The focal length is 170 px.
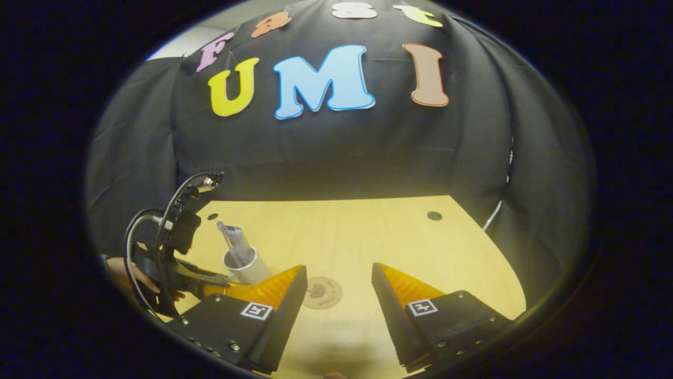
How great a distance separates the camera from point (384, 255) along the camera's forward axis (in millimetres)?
362

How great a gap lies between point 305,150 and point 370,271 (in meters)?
0.48

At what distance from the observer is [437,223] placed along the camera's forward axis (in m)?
0.44

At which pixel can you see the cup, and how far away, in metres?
[248,269], 0.240 metres

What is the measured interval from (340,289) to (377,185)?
1.423ft

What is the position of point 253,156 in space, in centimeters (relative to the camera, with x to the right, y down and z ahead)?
(-33.3, -17.3, 60.1)

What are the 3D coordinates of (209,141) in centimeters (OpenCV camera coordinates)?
(-58.8, -27.6, 57.6)

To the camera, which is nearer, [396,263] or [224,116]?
[396,263]

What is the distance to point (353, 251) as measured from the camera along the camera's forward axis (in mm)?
386

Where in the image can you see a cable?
(491, 219)

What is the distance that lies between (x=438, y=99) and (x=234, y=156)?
2.699 feet

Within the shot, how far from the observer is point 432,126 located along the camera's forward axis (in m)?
0.47

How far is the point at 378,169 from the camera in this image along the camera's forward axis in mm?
575

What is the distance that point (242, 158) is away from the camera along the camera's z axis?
0.61 metres

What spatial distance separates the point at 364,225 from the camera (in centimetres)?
48.5

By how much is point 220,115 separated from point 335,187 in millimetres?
619

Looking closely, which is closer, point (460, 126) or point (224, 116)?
point (460, 126)

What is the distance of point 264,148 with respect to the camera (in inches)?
22.96

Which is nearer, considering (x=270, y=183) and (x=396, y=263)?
(x=396, y=263)

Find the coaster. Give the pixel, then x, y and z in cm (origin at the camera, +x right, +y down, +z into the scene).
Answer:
[322,292], at (-2.8, 21.1, 27.1)
